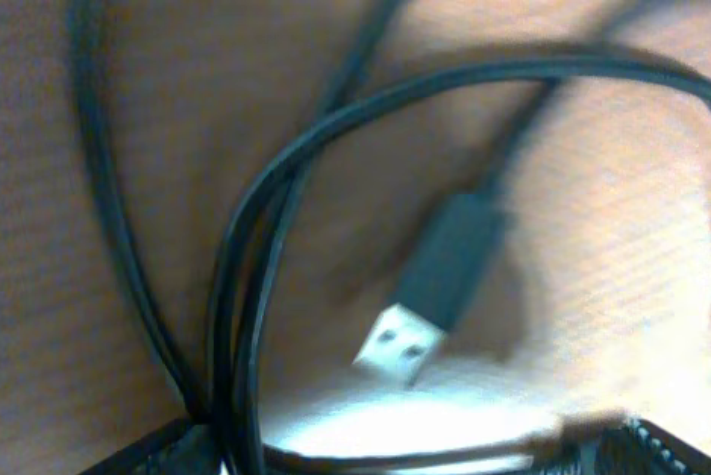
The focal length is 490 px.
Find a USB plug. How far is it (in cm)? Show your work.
Position in the image: (432, 295)
Edges: (388, 375), (485, 198)
Size in the image = √((485 − 388)² + (375 − 198)²) = 202 px
Actual size ≈ 4.3 cm
Distance = focal length × actual size ÷ size in the image = 490 × 4.3 ÷ 202 = 10.4 cm
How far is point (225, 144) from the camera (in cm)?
8.9
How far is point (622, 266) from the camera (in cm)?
12.3
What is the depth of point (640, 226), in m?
0.12
